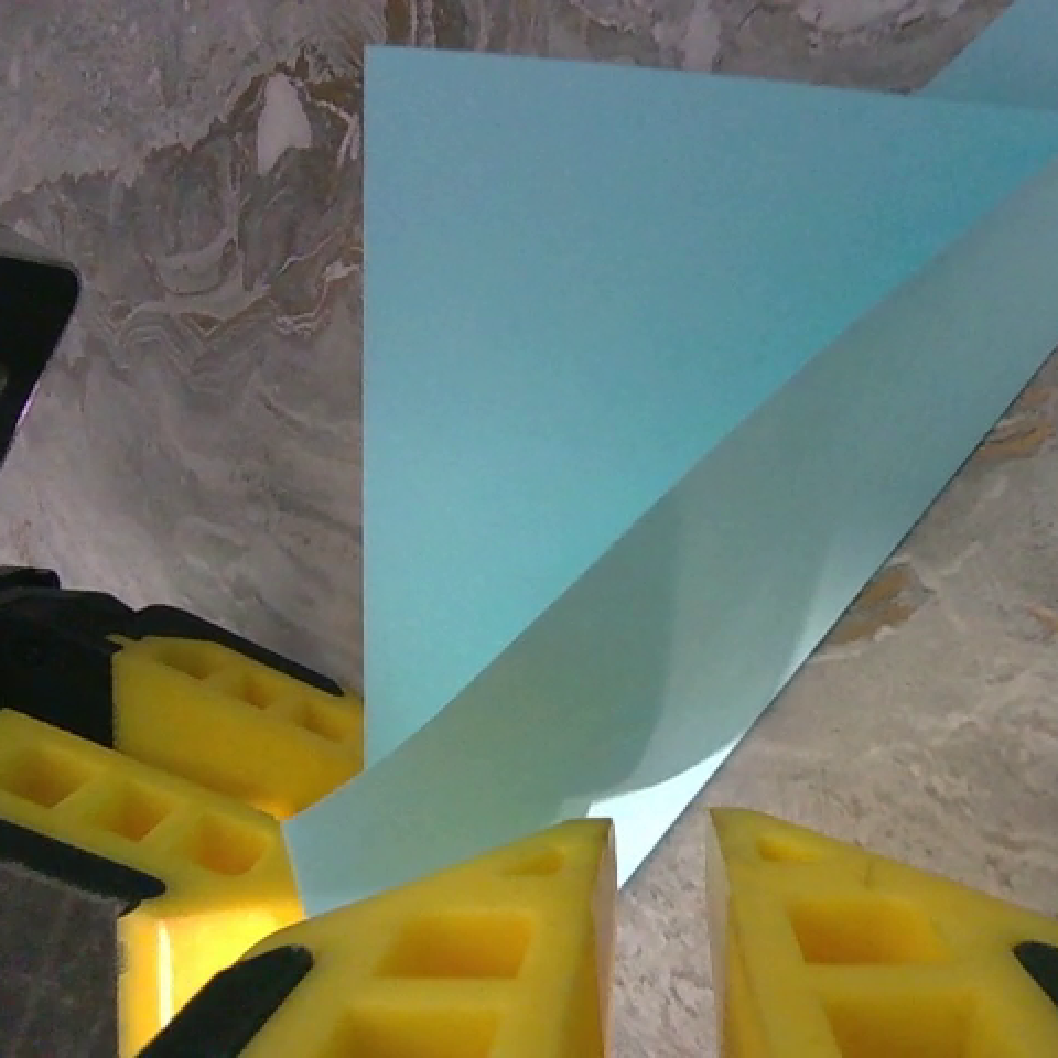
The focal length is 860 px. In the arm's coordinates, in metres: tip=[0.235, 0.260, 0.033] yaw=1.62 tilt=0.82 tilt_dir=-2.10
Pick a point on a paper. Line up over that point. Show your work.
Paper: at (697, 320)
Where the gripper would land: (756, 812)
Offset right in the picture: about -0.004 m
Offset up in the picture: about 0.060 m
Picture right, in the arm's axes = (cos(yaw), sin(yaw)) = (cos(1.62), sin(1.62)) = (-0.049, 0.999)
Picture up, in the arm's axes = (-sin(yaw), cos(yaw)) = (-0.999, -0.049)
Move = offset right * picture right + offset up * picture up = -0.004 * (-0.049, 0.999) + 0.060 * (-0.999, -0.049) = (-0.060, -0.007) m
Target = tip + move = (0.235, 0.260) + (-0.060, -0.007) = (0.175, 0.253) m
Length of the move = sqrt((-0.060)^2 + (-0.007)^2) = 0.060 m
Lined up already (within 0.02 m)? 0.060 >= 0.02, so no
